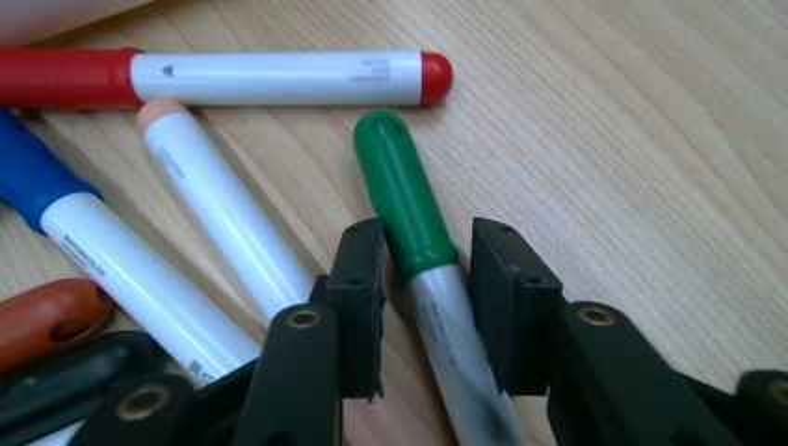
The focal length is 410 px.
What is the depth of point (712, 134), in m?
0.125
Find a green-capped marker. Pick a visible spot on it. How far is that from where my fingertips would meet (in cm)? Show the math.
Where the fingertips would meet: at (425, 246), depth ~ 11.2 cm
Green-capped marker: at (409, 196), depth ~ 9.0 cm
Ahead = object depth - fingertip depth = 9.0 - 11.2 = -2.2 cm
Right of the fingertips ~ -0.5 cm
Down from the fingertips ~ -1.3 cm
Distance = sqrt(ahead**2 + right**2 + down**2) = sqrt((-2.2)**2 + (-0.5)**2 + (-1.3)**2) = 2.6 cm
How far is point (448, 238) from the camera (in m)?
0.090
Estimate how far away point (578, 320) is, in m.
0.065
